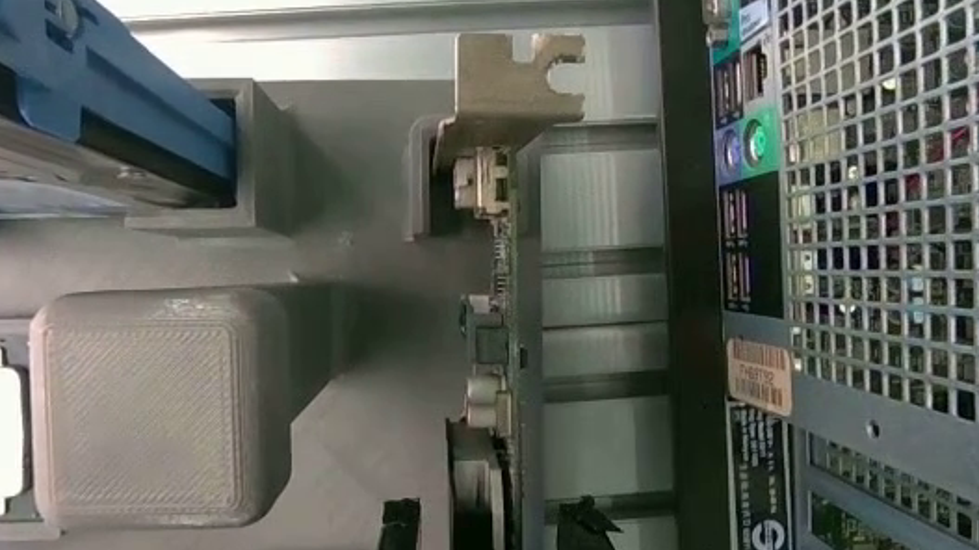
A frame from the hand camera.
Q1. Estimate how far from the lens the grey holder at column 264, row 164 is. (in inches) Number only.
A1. 7.7

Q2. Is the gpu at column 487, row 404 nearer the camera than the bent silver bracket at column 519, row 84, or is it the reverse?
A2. bent silver bracket

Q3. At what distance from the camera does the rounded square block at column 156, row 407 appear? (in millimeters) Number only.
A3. 86

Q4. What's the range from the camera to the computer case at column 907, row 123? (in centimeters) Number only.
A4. 13.2

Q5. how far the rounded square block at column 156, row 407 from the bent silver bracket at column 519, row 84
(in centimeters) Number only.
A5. 6.5

